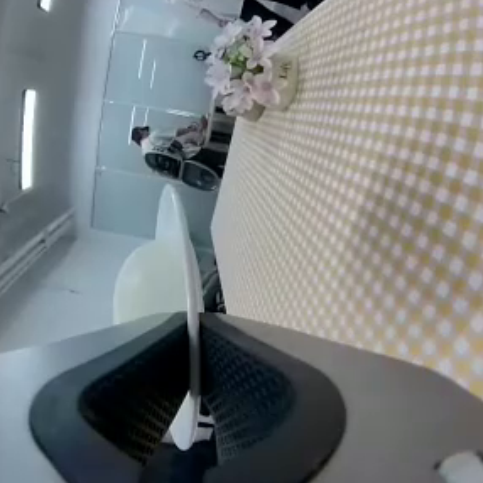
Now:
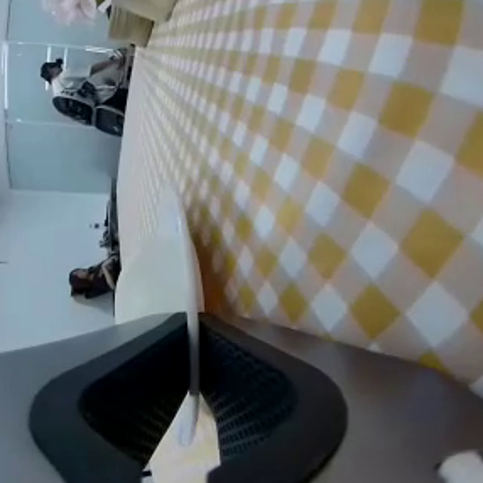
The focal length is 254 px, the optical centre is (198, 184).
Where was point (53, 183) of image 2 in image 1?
[130, 227]
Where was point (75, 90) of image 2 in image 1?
[164, 147]
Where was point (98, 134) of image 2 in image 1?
[183, 187]
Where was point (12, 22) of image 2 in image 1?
[110, 84]
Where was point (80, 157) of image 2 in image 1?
[161, 207]
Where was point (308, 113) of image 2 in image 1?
[362, 161]
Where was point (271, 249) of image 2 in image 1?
[353, 203]
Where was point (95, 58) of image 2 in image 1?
[178, 121]
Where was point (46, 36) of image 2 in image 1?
[139, 98]
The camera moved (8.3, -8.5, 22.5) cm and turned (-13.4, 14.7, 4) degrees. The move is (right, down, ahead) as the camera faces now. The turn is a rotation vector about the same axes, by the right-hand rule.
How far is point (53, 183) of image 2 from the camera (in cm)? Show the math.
Match in image 1: (130, 227)
Lens distortion: too large to triangulate
Estimated depth ≈ 369.6 cm
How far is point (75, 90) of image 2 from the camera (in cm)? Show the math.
Match in image 1: (164, 147)
Lens distortion: too large to triangulate
Estimated depth ≈ 229.1 cm
